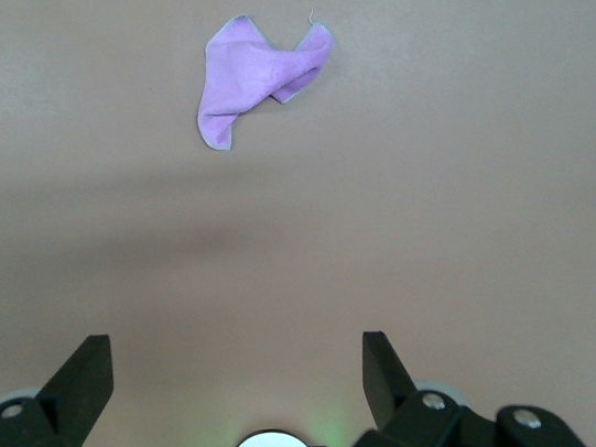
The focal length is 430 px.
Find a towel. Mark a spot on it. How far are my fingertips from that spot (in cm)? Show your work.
Where the fingertips would meet: at (239, 339), depth ~ 16.4 cm
Towel: at (259, 84), depth ~ 58.3 cm
Ahead = object depth - fingertip depth = 58.3 - 16.4 = 41.9 cm
Right of the fingertips ~ 0.0 cm
Down from the fingertips ~ -19.7 cm
Total distance = sqrt(ahead**2 + right**2 + down**2) = sqrt(41.9**2 + 0.0**2 + (-19.7)**2) = 46.3 cm
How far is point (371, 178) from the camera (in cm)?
63.3
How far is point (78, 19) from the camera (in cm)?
59.7
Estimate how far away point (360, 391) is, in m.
0.701
